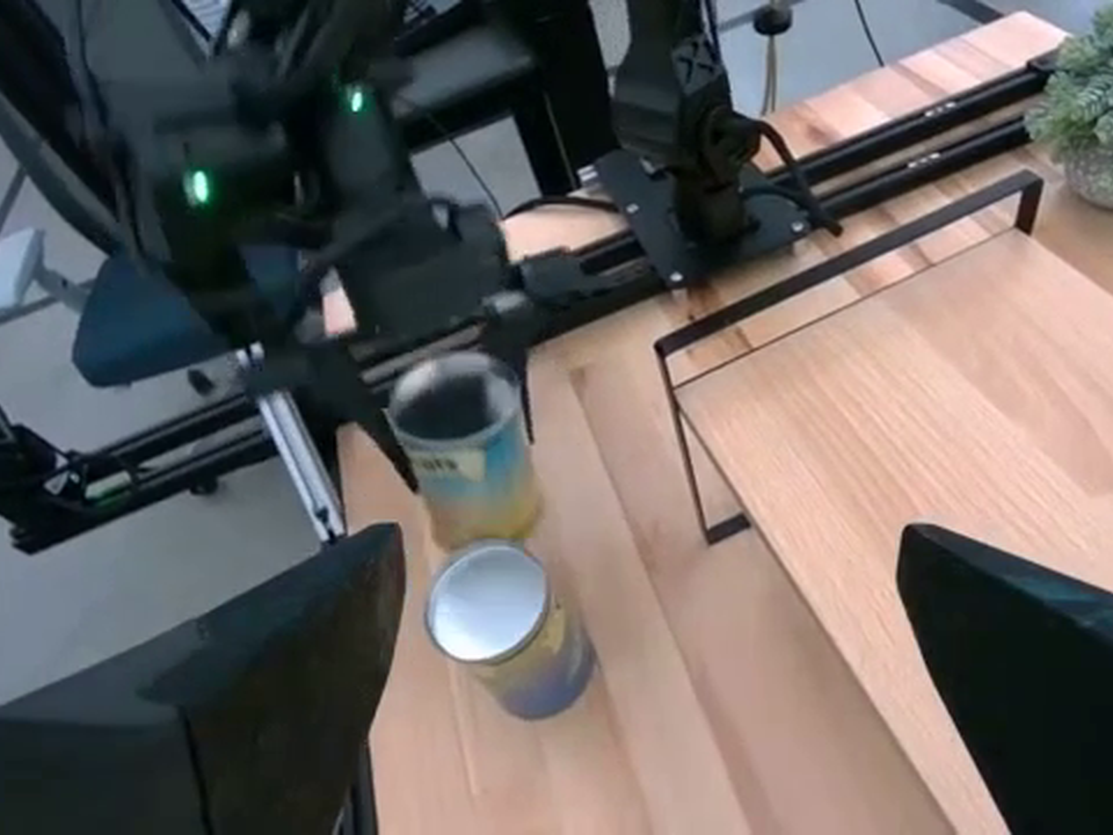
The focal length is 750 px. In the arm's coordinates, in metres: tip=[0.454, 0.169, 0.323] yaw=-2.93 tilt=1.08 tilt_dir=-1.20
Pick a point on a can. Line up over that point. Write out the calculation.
Can: at (502, 627)
Spot straight below the gripper: below the picture
Offset right in the picture ≈ -0.125 m
Offset up in the picture ≈ 0.106 m
Picture right, in the arm's axes = (cos(yaw), sin(yaw)) = (cos(-2.93), sin(-2.93)) = (-0.978, -0.210)
Picture up, in the arm's axes = (-sin(yaw), cos(yaw)) = (0.210, -0.978)
Move = offset right * picture right + offset up * picture up = -0.125 * (-0.978, -0.210) + 0.106 * (0.210, -0.978) = (0.145, -0.077) m
Goal = tip + move = (0.454, 0.169) + (0.145, -0.077) = (0.599, 0.092) m
Length of the move = sqrt(0.145^2 + (-0.077)^2) = 0.164 m
Lined up to begin with (within 0.02 m)? 0.164 >= 0.02, so no
